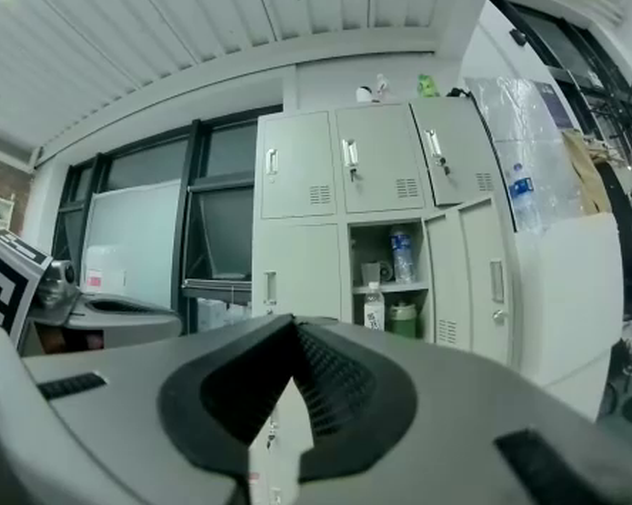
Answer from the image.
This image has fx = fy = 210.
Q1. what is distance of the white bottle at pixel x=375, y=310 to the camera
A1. 0.661 m.

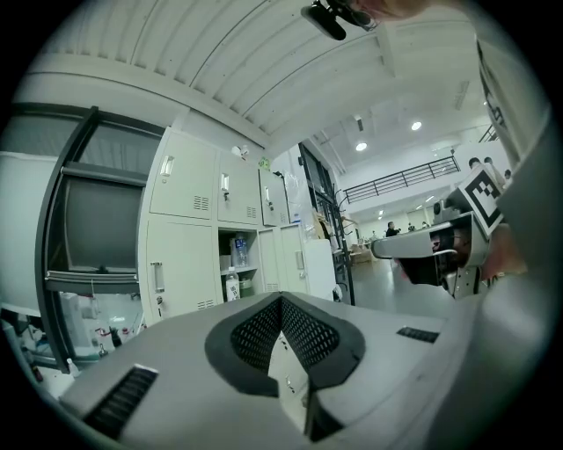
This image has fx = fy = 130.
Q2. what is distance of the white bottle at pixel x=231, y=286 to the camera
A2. 0.572 m.

